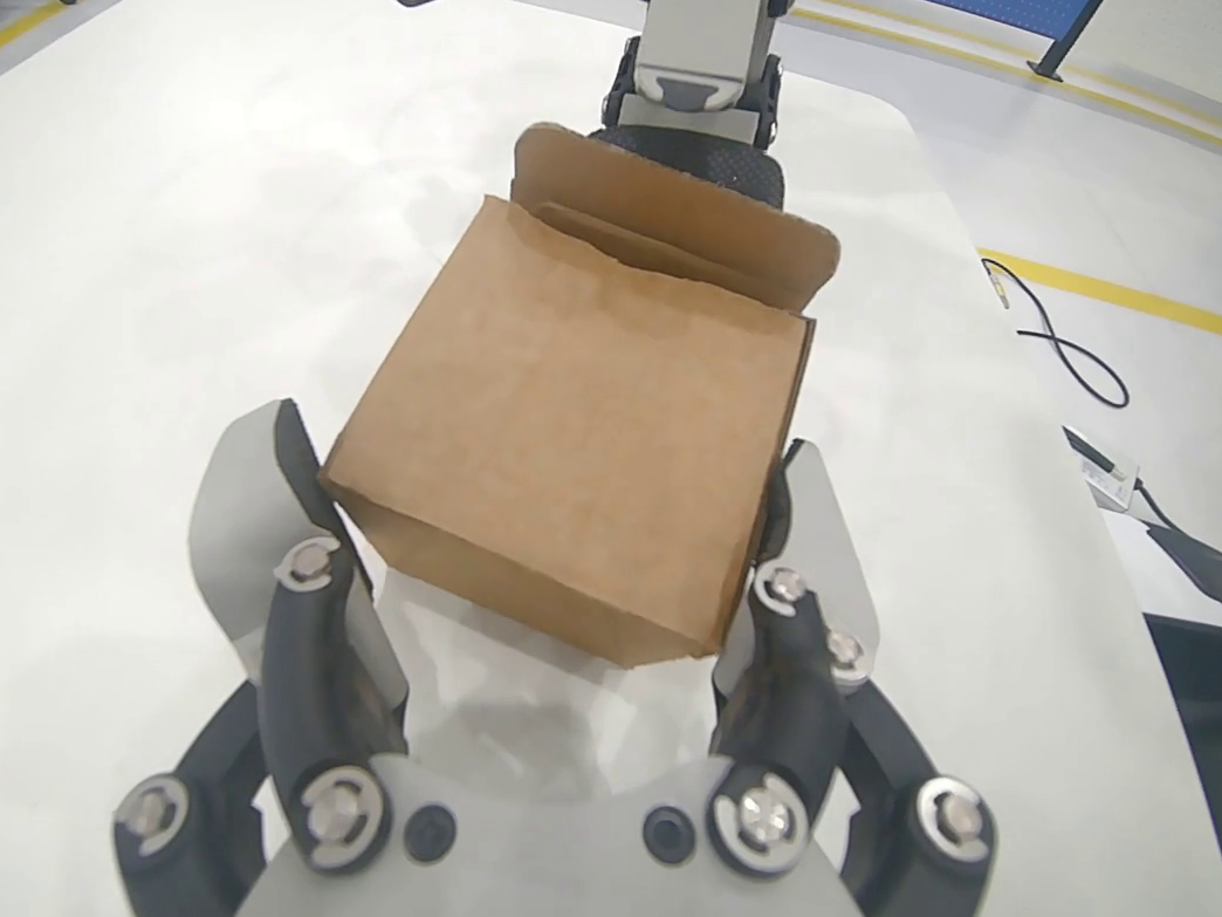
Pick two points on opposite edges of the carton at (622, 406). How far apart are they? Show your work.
Actual span ≈ 8.1 cm
Endpoints: (409, 322), (773, 467)
Apparent span = √((773 − 409)² + (467 − 322)²) = 392 px
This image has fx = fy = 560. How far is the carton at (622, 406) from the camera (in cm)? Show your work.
Depth = focal length × actual span / apparent span = 560 × 8.1 / 392 = 11.6 cm
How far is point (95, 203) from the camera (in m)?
0.243
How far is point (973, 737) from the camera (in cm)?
16.6
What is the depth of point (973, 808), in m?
0.066
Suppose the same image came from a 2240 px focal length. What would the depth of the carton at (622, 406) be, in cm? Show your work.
Depth = focal length × actual span / apparent span = 2240 × 8.1 / 392 = 46.3 cm
